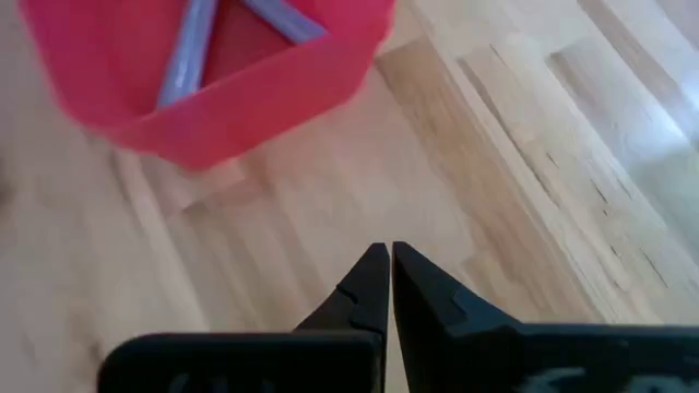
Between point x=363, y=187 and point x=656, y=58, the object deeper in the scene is point x=656, y=58.
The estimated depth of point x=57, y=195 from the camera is 16.9 centimetres.
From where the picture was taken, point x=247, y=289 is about 16.3 centimetres away.
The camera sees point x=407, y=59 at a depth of 19.9 centimetres.
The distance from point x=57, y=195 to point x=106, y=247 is 3.7 centimetres.
